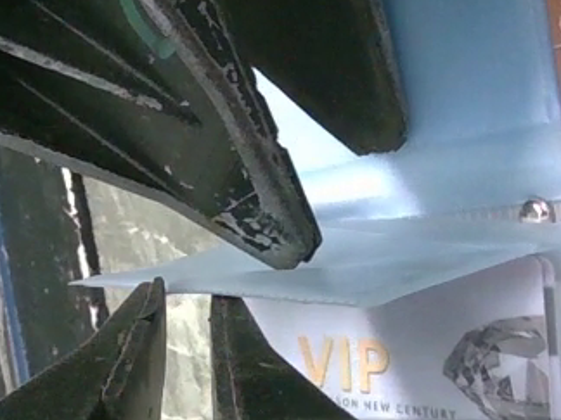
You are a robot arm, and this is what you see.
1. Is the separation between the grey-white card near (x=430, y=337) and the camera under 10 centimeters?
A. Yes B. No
B.
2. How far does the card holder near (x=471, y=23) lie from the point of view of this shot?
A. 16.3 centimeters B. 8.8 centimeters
A.
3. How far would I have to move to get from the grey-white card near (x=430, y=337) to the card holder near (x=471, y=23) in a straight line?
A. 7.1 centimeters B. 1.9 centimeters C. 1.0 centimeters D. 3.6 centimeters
A.
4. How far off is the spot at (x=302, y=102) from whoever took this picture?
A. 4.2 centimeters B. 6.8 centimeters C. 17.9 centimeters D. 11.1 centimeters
C.
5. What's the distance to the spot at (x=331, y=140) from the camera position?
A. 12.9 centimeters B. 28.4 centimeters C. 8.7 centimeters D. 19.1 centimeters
D.
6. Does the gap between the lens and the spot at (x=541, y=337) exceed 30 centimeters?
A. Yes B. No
B.
